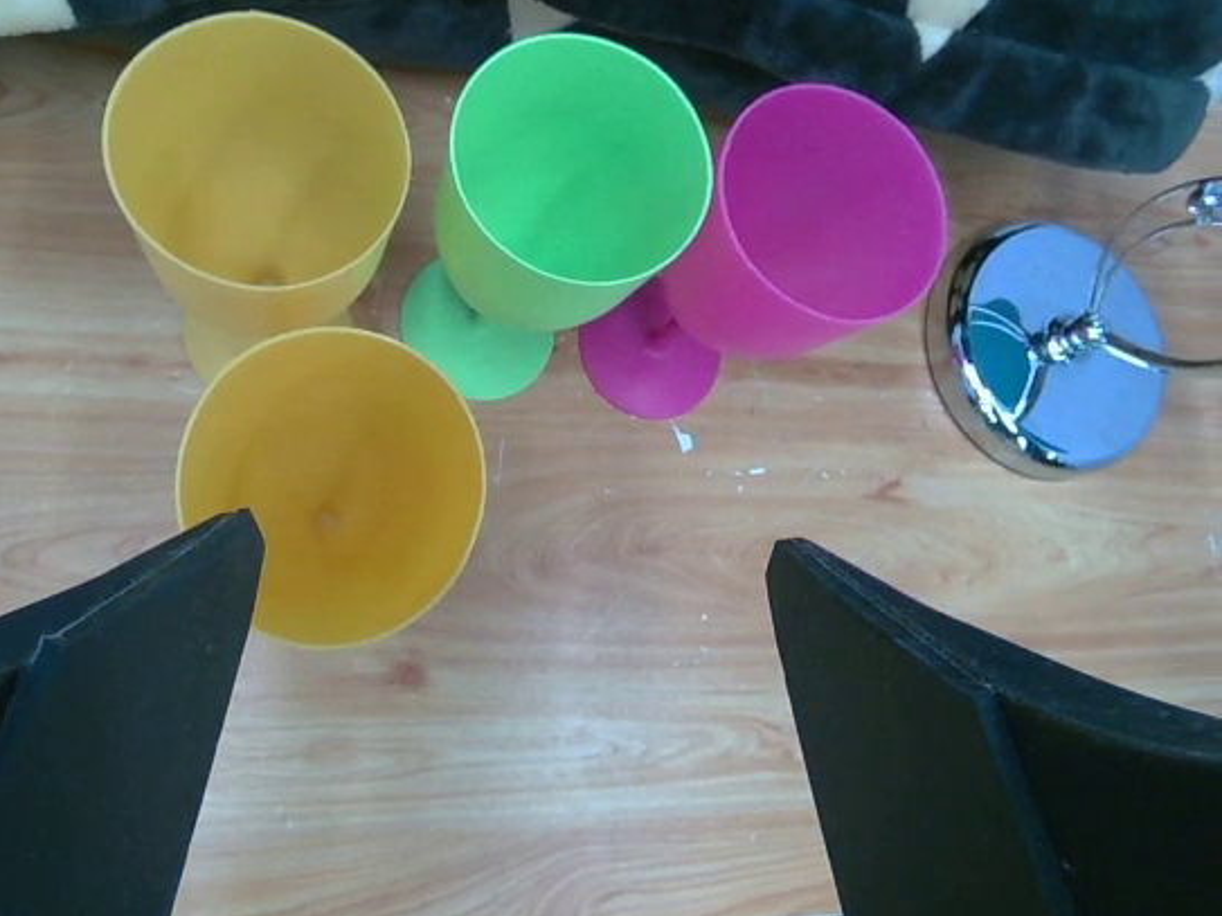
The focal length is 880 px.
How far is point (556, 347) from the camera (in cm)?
43.1
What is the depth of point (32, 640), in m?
0.090
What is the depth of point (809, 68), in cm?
35.3
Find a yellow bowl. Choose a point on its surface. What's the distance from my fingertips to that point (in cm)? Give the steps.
Where the fingertips would meet: pixel (511, 549), depth: about 14.9 cm
Yellow bowl: pixel (329, 430), depth: about 29.8 cm
Forward = object depth - fingertip depth = 29.8 - 14.9 = 14.9 cm
Right of the fingertips: about -6.2 cm
Down from the fingertips: about -2.2 cm
Distance = sqrt(forward^2 + right^2 + down^2) = sqrt(14.9^2 + (-6.2)^2 + (-2.2)^2) = 16.3 cm
